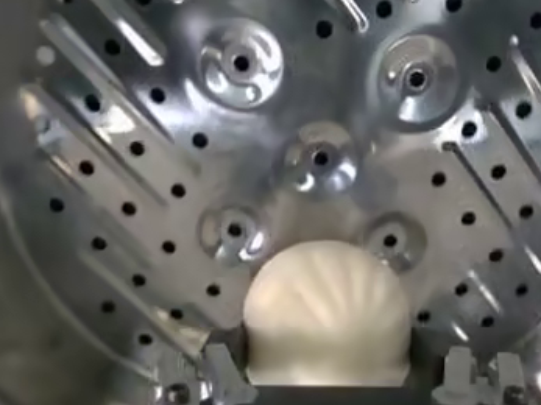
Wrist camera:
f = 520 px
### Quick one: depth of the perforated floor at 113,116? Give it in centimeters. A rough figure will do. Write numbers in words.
twenty-three centimetres

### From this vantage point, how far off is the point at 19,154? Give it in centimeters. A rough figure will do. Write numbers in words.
twenty-three centimetres

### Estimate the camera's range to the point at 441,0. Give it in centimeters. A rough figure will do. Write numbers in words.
twenty centimetres

